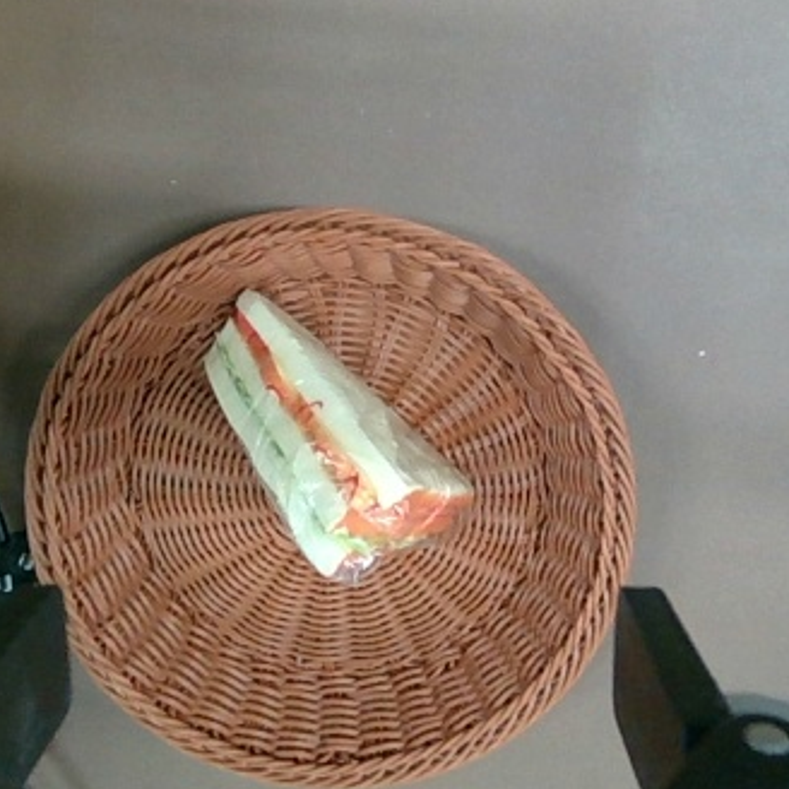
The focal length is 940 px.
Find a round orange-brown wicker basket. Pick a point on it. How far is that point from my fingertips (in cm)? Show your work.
Where the fingertips would meet: at (348, 602), depth ≈ 16.3 cm
Round orange-brown wicker basket: at (174, 653), depth ≈ 48.4 cm
Ahead = object depth - fingertip depth = 48.4 - 16.3 = 32.1 cm
Right of the fingertips ≈ -11.5 cm
Down from the fingertips ≈ 13.0 cm
Total distance = √(ahead² + right² + down²) = √(32.1² + (-11.5)² + 13.0²) = 36.5 cm
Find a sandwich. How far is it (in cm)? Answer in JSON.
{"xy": [328, 436], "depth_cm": 38.7}
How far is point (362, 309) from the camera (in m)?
0.467
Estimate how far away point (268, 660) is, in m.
0.500
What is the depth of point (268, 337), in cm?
42.9
